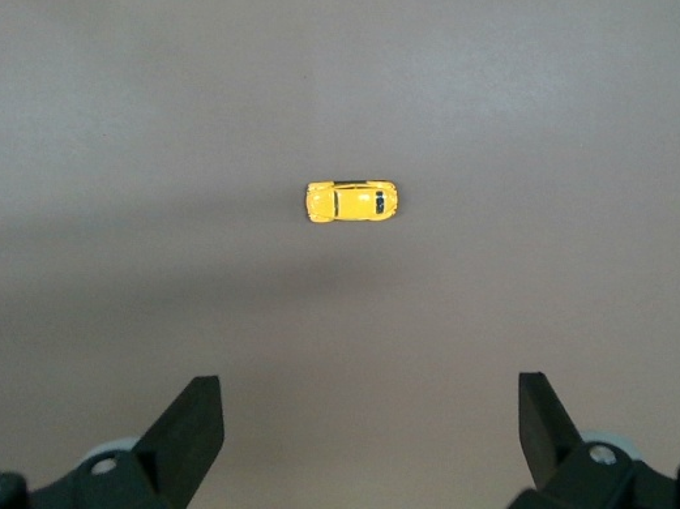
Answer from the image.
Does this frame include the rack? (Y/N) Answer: N
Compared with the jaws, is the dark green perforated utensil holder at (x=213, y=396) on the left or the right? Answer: I don't see a dark green perforated utensil holder.
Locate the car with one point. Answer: (x=351, y=201)
